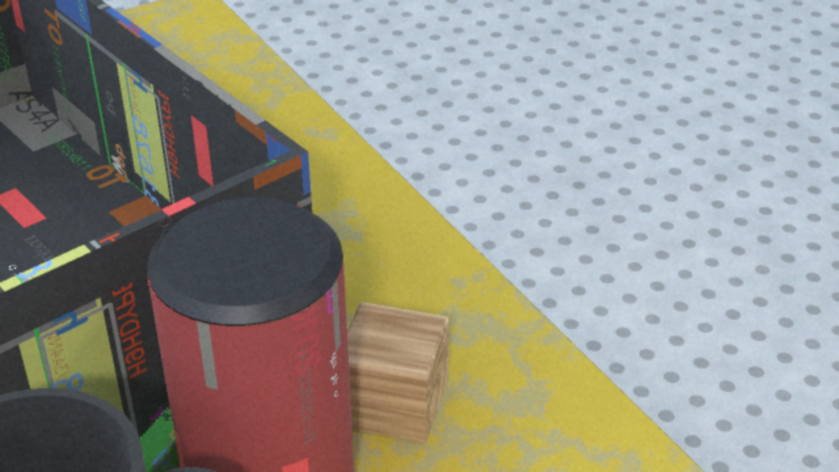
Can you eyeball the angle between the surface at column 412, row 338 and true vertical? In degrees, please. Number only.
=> 90
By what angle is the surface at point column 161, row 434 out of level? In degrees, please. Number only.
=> 0
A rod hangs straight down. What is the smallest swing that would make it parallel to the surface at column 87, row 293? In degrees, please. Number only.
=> 0
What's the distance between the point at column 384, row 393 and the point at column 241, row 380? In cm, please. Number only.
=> 10
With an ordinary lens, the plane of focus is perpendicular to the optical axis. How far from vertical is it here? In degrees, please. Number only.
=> 39
